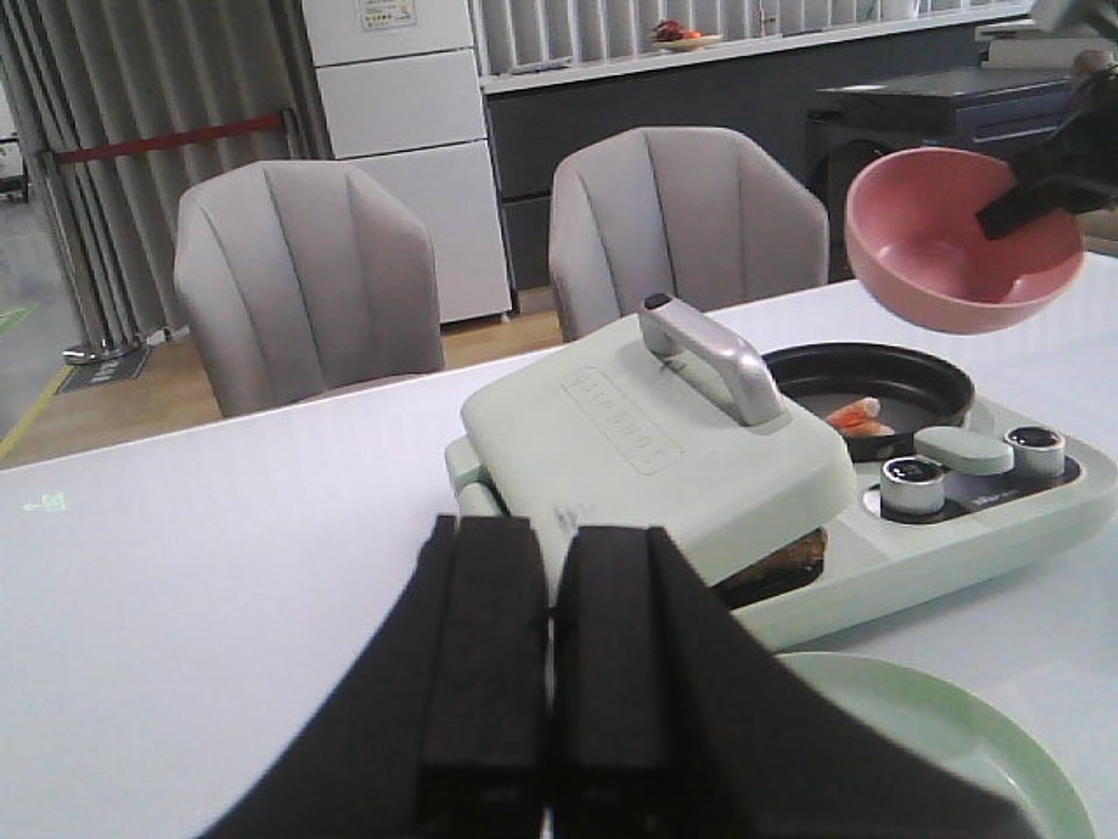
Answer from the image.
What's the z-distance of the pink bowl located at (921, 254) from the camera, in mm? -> About 524 millimeters.
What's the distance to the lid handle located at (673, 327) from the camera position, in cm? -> About 50.2 centimeters.
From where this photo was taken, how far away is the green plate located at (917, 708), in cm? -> About 41.6 centimeters.
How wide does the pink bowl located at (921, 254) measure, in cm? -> About 12.6 centimeters.
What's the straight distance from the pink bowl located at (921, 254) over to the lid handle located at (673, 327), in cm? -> About 16.1 centimeters.
